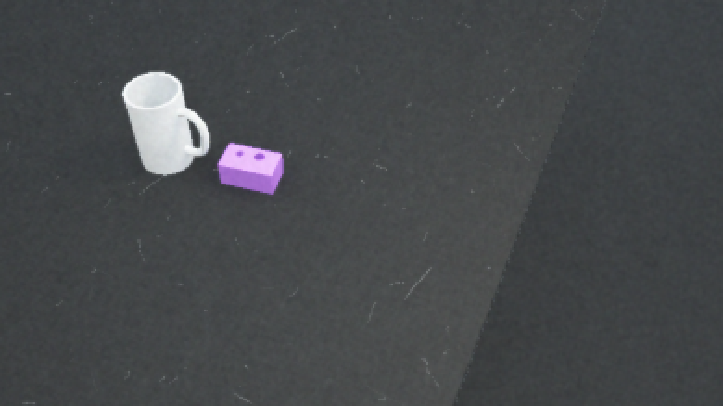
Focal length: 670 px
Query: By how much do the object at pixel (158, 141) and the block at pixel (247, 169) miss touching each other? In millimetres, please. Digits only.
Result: 18
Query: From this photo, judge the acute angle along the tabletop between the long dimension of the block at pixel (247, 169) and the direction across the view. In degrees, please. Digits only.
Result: 14
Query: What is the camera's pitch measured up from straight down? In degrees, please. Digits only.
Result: 42
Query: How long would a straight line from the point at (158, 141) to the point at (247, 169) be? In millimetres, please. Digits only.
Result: 111
